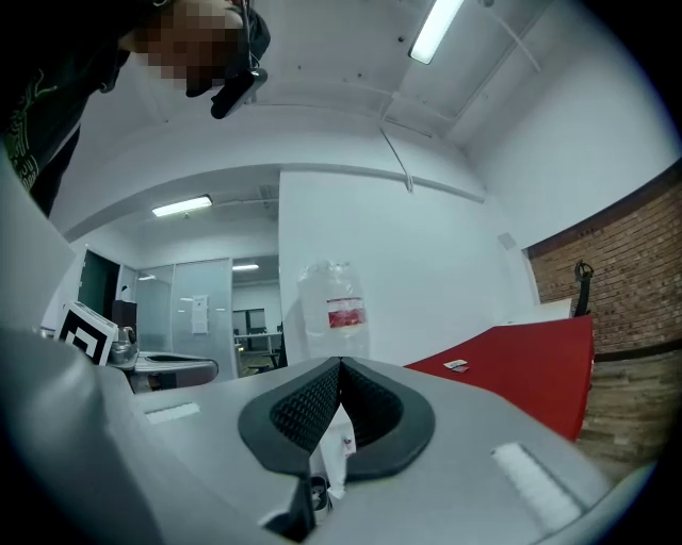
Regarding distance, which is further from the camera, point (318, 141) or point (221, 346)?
point (221, 346)

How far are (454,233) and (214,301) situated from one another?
11.501ft

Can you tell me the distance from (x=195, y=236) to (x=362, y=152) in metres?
3.249

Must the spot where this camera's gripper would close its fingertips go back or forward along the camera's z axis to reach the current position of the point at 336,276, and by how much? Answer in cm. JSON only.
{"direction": "forward", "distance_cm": 47.9}

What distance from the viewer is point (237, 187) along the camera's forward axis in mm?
1037

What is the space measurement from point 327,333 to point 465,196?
1965 millimetres

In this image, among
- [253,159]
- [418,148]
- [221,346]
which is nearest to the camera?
[253,159]

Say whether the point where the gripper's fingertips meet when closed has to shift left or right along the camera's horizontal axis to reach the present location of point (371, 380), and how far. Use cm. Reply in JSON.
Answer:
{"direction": "right", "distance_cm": 2.3}

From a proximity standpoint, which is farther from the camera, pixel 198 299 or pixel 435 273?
pixel 198 299

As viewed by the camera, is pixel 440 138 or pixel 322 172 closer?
pixel 322 172

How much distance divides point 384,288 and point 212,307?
2.923 meters

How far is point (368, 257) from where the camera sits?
3.129 ft

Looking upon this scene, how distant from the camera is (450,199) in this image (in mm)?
1325

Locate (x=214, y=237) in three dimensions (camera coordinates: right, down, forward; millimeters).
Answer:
(-2367, -650, 2513)

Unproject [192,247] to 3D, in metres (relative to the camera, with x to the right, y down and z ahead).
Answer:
(-2.814, -0.476, 2.372)

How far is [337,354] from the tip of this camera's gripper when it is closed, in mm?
476

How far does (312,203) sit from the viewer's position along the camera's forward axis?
0.974 meters

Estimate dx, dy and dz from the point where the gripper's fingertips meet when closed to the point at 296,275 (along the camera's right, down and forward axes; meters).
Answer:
(-0.231, -0.040, 0.729)

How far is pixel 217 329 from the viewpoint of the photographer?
227.6cm

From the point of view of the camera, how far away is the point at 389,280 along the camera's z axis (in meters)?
0.942

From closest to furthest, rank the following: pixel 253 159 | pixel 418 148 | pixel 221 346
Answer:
pixel 253 159
pixel 418 148
pixel 221 346

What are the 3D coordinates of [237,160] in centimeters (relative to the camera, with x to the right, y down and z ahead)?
(-74.9, -80.7, 89.3)

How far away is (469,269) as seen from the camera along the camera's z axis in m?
1.128

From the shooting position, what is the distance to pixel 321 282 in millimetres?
579

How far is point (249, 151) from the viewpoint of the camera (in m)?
0.934

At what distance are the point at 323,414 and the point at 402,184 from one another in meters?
1.495

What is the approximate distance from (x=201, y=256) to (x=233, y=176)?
2.331m
